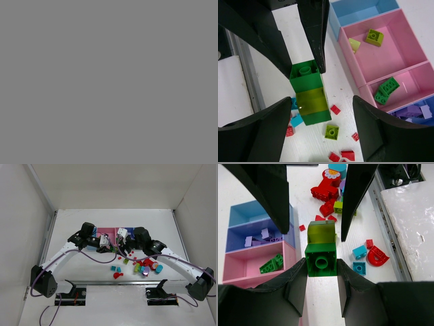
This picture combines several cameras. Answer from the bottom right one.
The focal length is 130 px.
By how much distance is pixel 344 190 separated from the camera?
0.099m

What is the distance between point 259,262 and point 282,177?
0.325 metres

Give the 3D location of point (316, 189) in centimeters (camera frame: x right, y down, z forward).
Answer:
(-3.3, -17.6, 40.6)

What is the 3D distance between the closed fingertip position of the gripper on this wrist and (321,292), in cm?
21.5

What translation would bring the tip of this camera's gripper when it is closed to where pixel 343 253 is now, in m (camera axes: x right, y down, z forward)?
(0.051, 0.002, 0.212)

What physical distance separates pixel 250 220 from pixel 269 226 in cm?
11.4

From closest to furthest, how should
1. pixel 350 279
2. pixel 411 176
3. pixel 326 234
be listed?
pixel 350 279 → pixel 326 234 → pixel 411 176

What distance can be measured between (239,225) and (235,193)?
0.232 metres

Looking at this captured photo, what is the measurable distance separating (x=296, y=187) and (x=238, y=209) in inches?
7.81

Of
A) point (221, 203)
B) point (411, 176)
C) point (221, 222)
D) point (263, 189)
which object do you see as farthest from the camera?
point (221, 203)

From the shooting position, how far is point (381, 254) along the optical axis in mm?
328

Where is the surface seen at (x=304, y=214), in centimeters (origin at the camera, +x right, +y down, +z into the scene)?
(-7.1, -10.3, 42.2)

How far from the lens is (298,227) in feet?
1.347

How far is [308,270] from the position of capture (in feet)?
0.461

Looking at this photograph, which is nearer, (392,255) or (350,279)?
(350,279)

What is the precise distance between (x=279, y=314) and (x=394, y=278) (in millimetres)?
321

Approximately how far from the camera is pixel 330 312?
32.2 centimetres

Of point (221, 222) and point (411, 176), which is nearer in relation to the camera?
point (411, 176)

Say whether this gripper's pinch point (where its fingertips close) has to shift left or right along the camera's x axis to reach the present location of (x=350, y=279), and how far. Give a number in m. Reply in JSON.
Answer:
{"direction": "right", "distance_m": 0.021}

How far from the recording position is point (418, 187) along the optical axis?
381mm

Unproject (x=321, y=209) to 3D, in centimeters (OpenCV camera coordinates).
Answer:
(-1.7, -11.4, 40.3)

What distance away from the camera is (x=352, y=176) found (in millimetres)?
88

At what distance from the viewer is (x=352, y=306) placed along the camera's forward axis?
0.062 m

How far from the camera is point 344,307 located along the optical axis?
0.089m

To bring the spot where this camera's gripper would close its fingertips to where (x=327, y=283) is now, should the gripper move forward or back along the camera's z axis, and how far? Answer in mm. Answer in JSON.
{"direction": "forward", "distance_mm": 195}

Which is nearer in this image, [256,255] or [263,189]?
[263,189]

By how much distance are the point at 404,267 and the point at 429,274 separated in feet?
0.171
